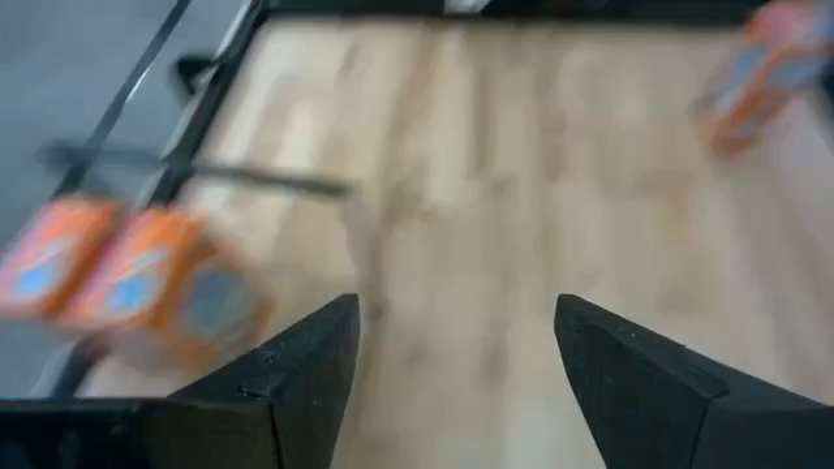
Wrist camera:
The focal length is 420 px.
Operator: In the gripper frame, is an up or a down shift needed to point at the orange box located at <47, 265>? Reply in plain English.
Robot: The gripper should go down.
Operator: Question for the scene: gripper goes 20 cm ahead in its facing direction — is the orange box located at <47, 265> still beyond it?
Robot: no
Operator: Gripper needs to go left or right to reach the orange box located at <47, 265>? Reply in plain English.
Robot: Looks like left.
